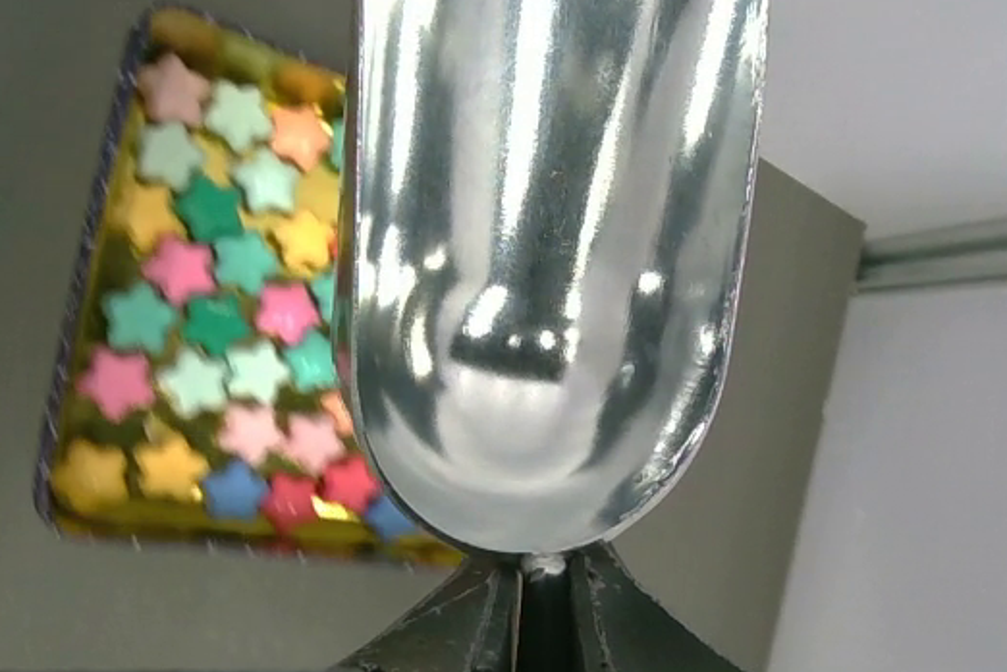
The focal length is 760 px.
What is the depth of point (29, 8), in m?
0.26
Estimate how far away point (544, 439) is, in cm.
10.9
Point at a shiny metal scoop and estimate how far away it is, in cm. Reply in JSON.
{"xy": [554, 111], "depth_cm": 9.8}
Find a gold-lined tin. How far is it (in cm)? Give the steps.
Location: (197, 427)
Endpoints: (245, 545), (282, 52)
Apparent size = √((282 − 245)² + (545 − 52)²) = 494 px
Real size ≈ 17.8 cm
Depth = focal length × real size ÷ apparent size = 760 × 17.8 ÷ 494 = 27.4 cm
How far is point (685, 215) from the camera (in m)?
0.11
